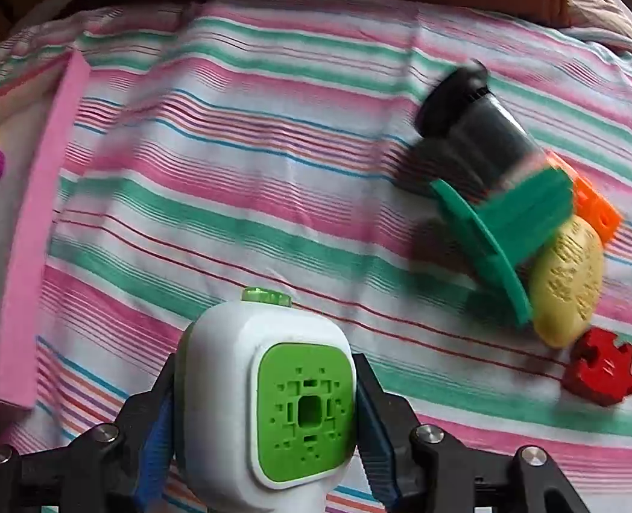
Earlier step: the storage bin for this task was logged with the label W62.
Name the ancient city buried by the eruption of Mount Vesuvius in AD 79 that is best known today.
Pompeii
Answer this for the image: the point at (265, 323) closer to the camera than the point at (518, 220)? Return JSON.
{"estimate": true}
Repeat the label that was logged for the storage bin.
W62
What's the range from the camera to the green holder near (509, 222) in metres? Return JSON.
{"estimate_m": 0.142}
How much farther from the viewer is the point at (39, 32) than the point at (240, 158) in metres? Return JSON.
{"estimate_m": 0.151}
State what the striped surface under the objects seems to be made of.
It seems to be made of woven fabric.
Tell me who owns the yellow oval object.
Can't tell from the photo.
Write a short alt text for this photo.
Gripper holding a white and green object above striped cloth
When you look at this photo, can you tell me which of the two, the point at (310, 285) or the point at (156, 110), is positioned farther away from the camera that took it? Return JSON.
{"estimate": "point at (156, 110)"}
